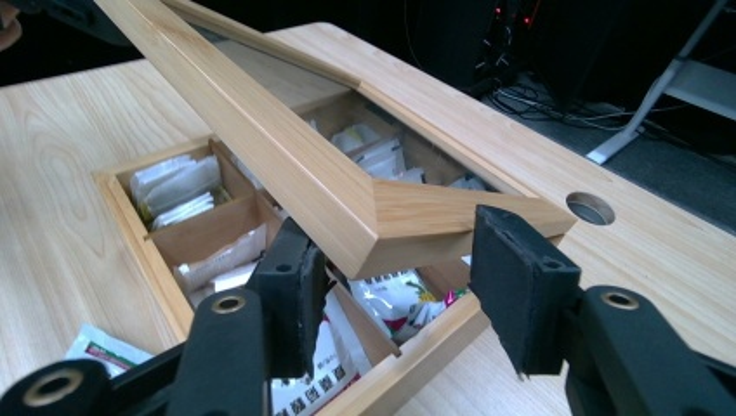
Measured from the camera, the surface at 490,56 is 70.2 in away.
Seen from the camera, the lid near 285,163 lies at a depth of 3.6 in.
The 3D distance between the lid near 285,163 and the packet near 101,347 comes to 8.7 in.
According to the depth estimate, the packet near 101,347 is 9.0 in from the camera.
